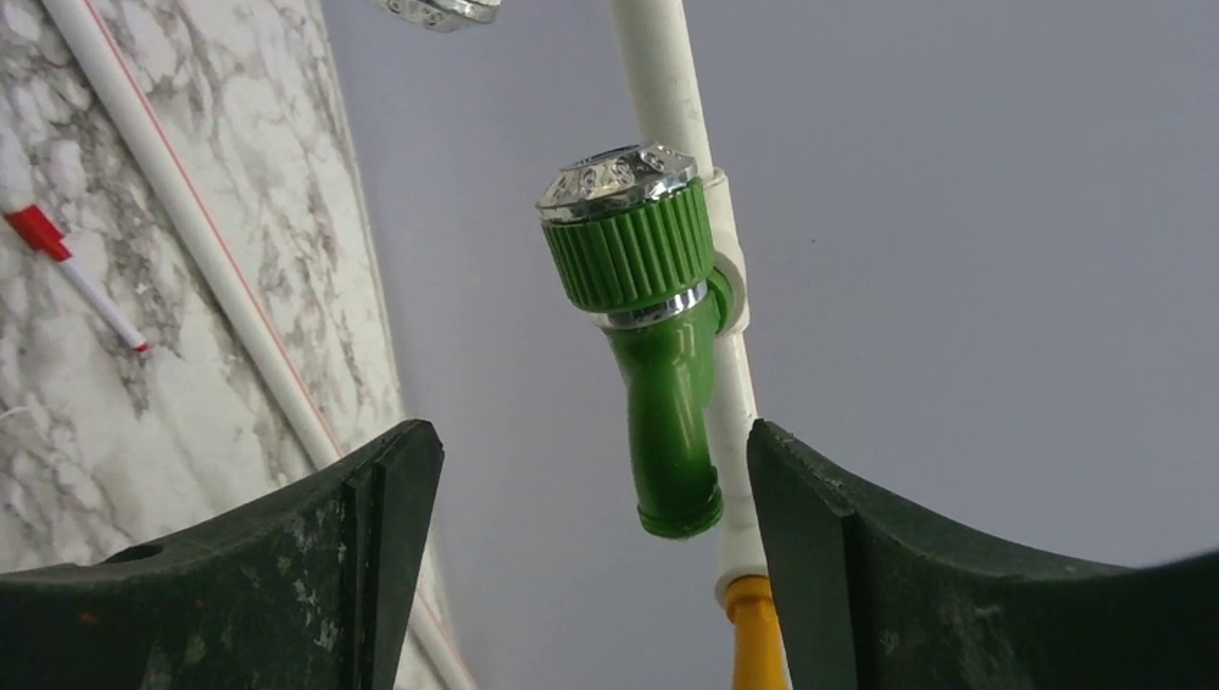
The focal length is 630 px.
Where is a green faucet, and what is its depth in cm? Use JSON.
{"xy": [624, 204], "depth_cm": 13.1}
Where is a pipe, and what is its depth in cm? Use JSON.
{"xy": [108, 71], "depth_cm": 40.5}
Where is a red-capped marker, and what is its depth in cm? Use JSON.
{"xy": [32, 223], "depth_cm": 35.4}
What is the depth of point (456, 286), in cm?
72.7
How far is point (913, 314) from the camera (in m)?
0.626
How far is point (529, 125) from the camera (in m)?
0.699
